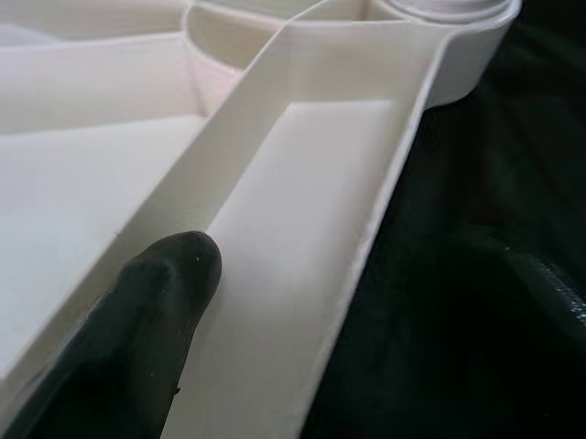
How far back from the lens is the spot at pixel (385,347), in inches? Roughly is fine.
4 inches
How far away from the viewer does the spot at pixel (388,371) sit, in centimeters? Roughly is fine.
9 centimeters
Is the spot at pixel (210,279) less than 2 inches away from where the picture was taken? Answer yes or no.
No
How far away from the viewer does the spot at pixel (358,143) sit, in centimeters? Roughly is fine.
14 centimeters
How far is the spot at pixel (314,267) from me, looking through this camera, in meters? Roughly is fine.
0.10 meters
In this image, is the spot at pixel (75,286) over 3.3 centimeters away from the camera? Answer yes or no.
Yes
